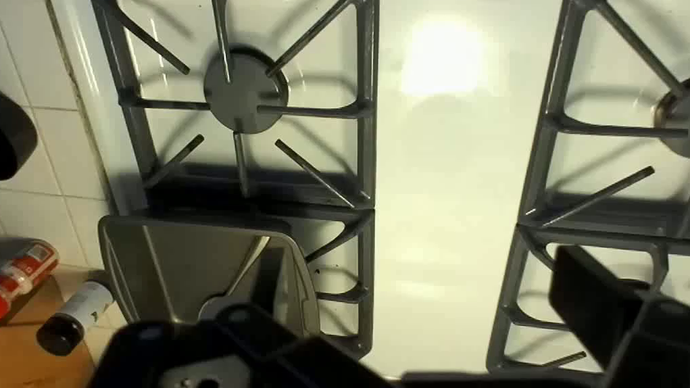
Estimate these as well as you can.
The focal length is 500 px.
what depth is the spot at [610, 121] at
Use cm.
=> 43.5cm
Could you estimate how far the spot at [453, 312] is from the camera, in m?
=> 0.583m
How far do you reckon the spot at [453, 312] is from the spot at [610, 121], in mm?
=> 270mm
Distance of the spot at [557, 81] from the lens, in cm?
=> 42.0cm
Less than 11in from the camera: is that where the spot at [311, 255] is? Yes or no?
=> no
